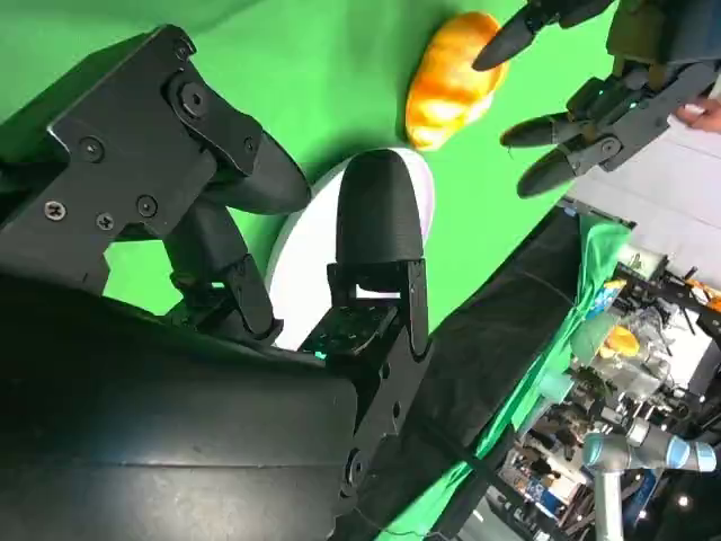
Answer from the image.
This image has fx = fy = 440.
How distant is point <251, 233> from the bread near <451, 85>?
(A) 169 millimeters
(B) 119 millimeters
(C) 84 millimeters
A
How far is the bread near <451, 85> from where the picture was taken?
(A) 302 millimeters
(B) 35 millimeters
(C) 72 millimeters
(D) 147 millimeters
A
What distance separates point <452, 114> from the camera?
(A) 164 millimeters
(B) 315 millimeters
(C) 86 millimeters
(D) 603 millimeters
B
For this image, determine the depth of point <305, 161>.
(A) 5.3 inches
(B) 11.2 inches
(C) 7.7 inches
B
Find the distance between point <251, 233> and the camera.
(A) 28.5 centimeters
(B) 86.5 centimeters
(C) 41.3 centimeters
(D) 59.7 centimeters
A
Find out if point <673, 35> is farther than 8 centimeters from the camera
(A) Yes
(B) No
A
